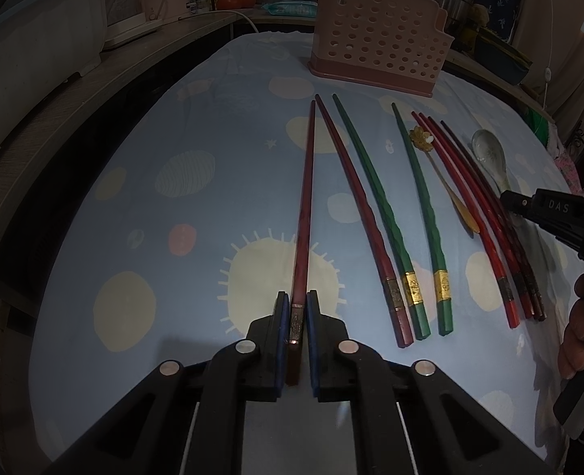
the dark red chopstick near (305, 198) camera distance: 16.0cm
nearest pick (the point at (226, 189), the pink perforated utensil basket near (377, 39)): the point at (226, 189)
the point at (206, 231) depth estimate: 14.3cm
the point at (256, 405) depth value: 9.8cm
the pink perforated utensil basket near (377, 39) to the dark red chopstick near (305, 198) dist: 23.5cm
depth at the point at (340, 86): 25.0cm
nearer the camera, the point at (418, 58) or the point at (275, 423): the point at (275, 423)
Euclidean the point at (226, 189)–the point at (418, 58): 29.8cm
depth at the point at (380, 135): 20.6cm
